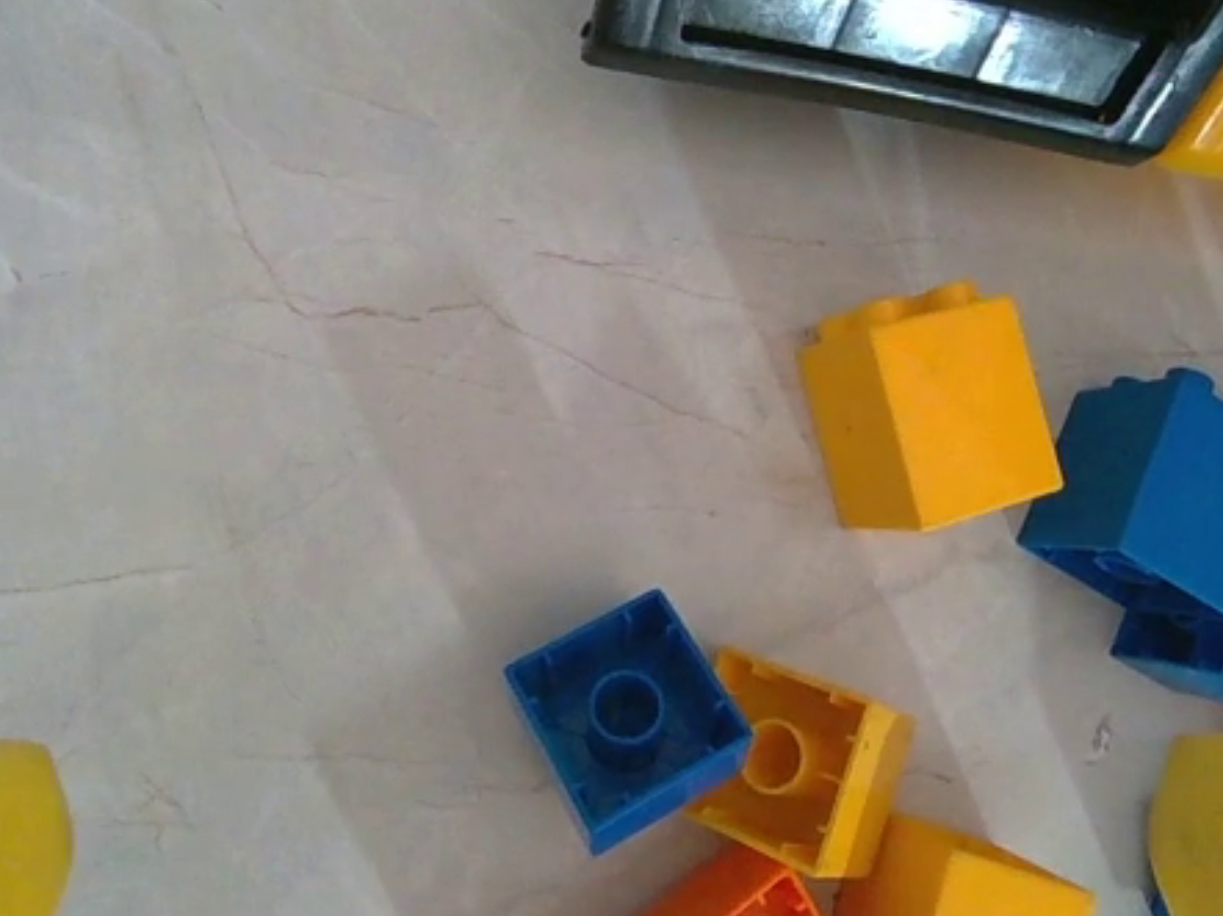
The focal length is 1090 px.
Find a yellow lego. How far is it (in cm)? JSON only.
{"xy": [933, 402], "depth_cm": 19.8}
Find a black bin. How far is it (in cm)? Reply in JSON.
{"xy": [889, 26], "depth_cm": 19.8}
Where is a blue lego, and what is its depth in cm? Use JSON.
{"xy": [623, 715], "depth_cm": 19.1}
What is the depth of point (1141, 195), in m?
0.254
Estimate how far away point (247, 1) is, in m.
0.206
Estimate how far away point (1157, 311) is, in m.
0.251
